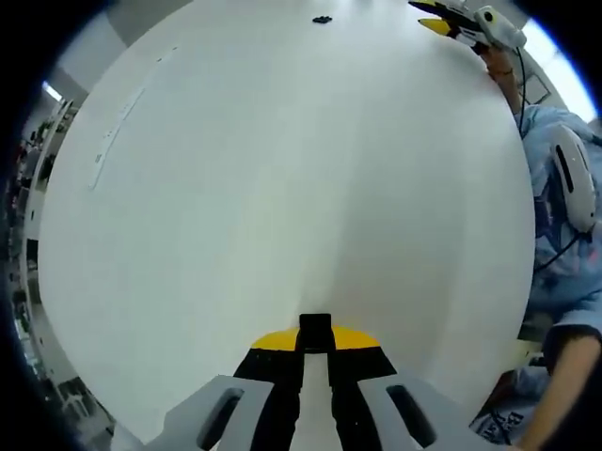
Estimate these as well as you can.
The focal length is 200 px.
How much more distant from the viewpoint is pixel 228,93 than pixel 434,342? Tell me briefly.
2.2 centimetres farther.
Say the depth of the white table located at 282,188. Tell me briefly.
13.4 centimetres, roughly.
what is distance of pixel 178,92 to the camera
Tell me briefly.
Looks like 14.7 centimetres.
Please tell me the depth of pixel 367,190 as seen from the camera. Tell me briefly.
13.4 centimetres, roughly.
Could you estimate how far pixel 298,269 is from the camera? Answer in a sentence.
Pixel 298,269 sits about 12.9 centimetres away.
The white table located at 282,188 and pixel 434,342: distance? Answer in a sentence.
They're about 17.1 centimetres apart.
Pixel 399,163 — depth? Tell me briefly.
13.6 centimetres or so.
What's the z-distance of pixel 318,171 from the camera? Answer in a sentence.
Pixel 318,171 sits about 13.5 centimetres away.
